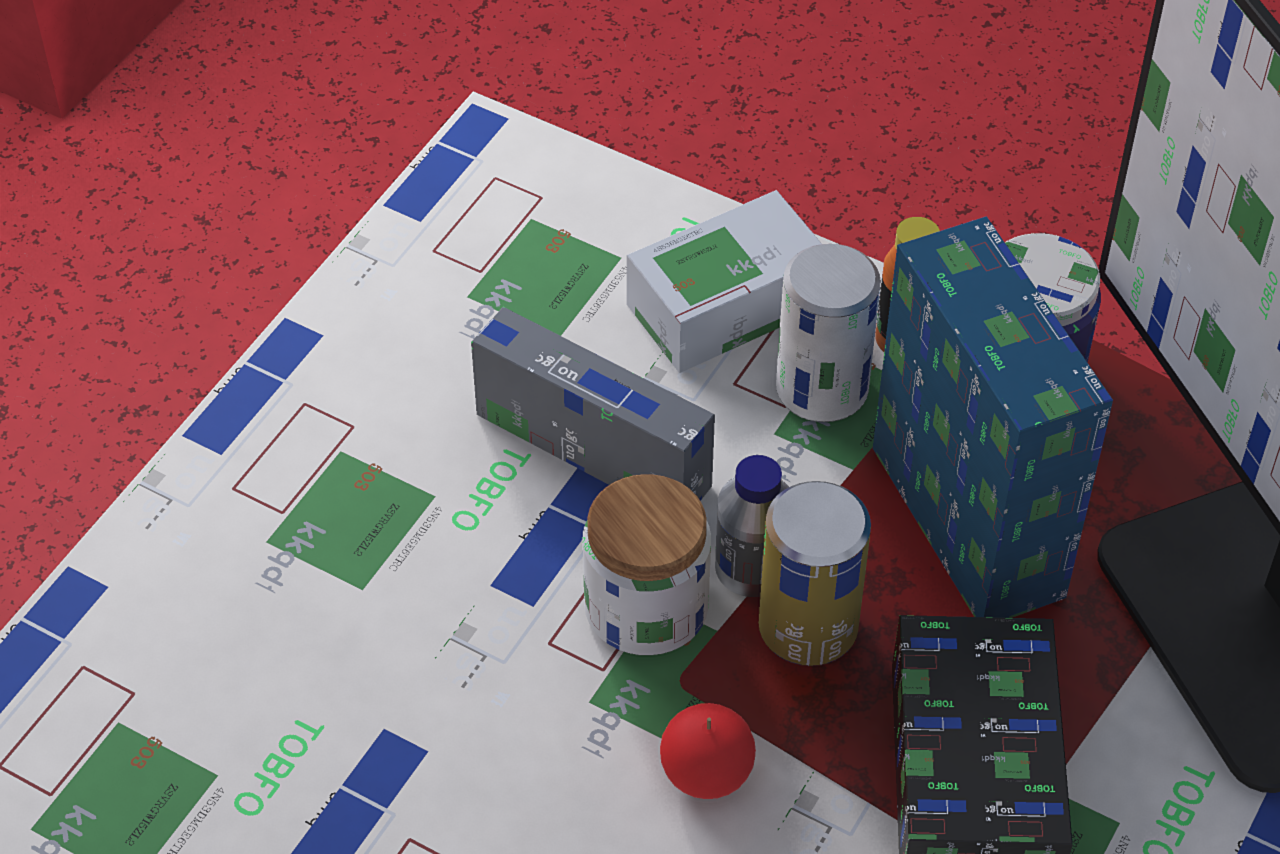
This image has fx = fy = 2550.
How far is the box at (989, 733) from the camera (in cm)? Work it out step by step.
True size ~ 10.3 cm
Opposite edges: (895, 737), (1062, 731)
Apparent size = sqrt((1062 - 895)**2 + (737 - 731)**2) = 167 px
Depth = focal length * true size / apparent size = 2550 * 10.3 / 167 = 157.3 cm
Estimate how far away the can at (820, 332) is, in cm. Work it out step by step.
True size ~ 6.4 cm
Opposite edges: (780, 329), (874, 336)
Apparent size = sqrt((874 - 780)**2 + (336 - 329)**2) = 94 px
Depth = focal length * true size / apparent size = 2550 * 6.4 / 94 = 173.6 cm
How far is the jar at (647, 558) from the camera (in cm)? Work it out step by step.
True size ~ 12.0 cm
Opposite edges: (647, 474), (647, 654)
Apparent size = 654 - 474 = 180 px
Depth = focal length * true size / apparent size = 2550 * 12.0 / 180 = 170.0 cm
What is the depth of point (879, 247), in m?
2.924
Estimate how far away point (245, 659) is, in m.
1.677
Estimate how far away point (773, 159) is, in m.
3.011
